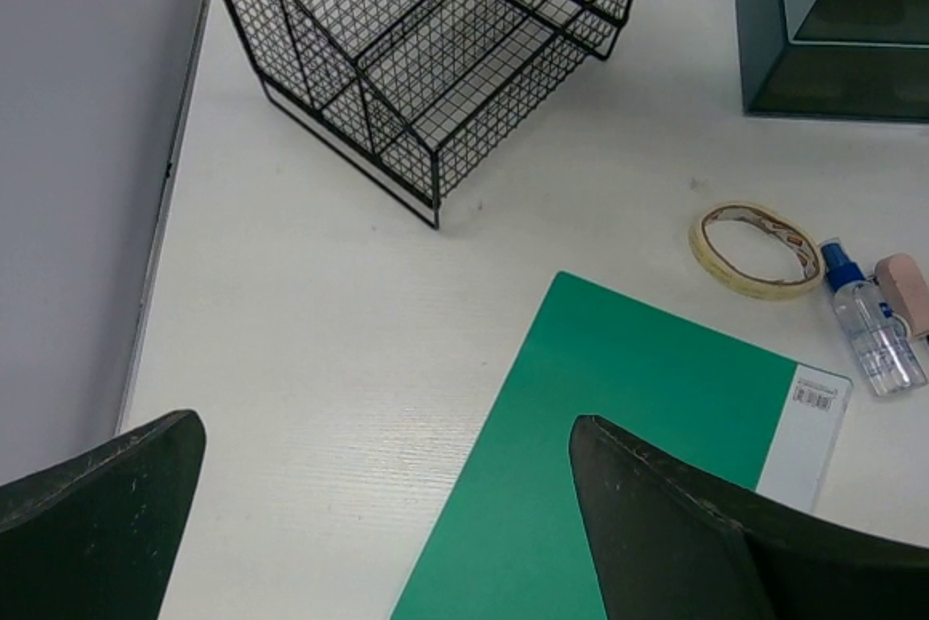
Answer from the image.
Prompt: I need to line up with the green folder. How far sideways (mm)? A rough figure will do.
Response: right: 107mm

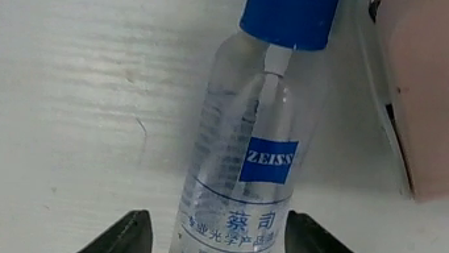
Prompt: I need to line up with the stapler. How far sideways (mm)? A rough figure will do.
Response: right: 52mm

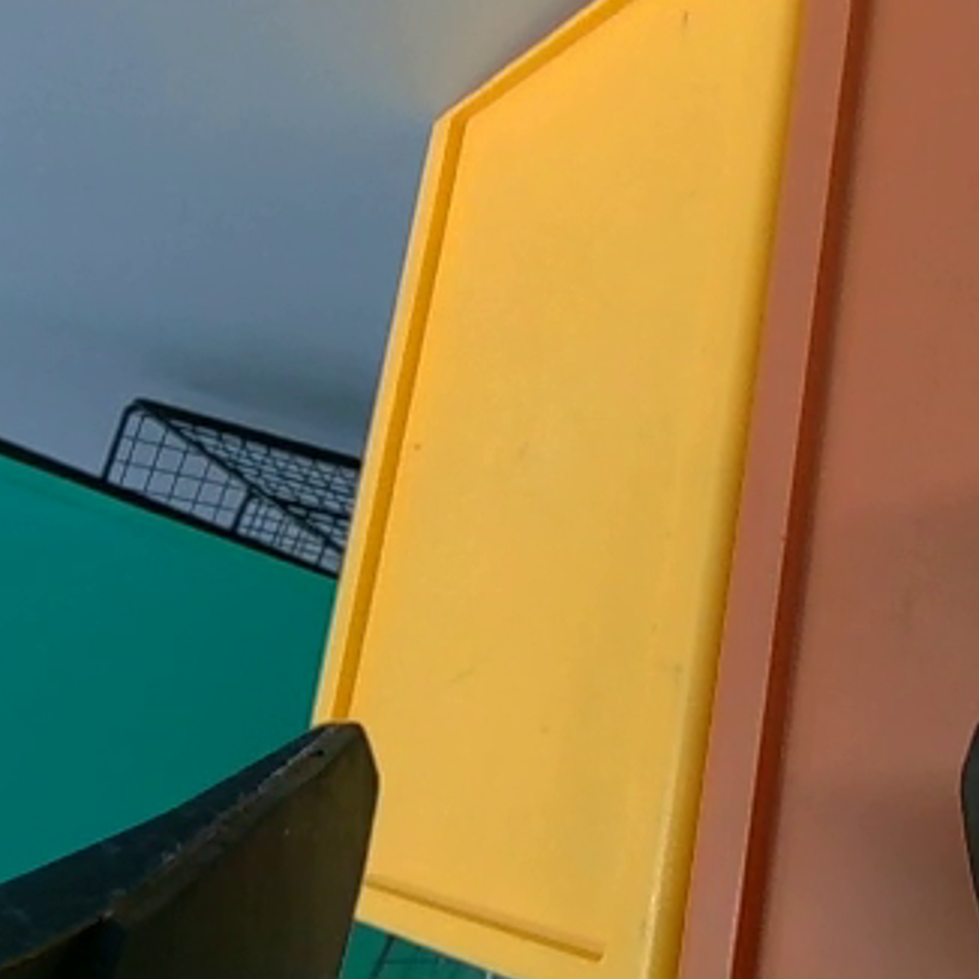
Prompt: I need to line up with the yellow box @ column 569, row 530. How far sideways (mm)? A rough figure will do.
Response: left: 21mm

